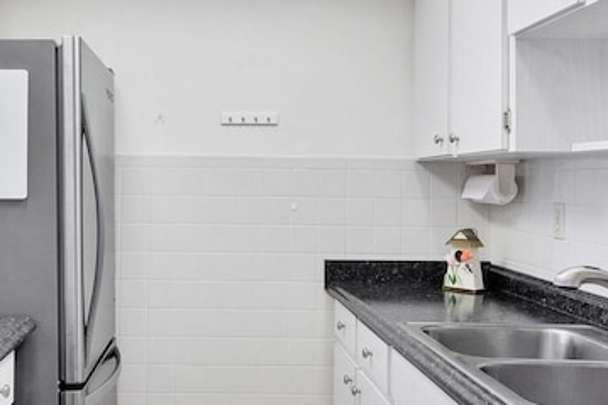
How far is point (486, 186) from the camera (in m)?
2.572
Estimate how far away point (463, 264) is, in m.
2.623
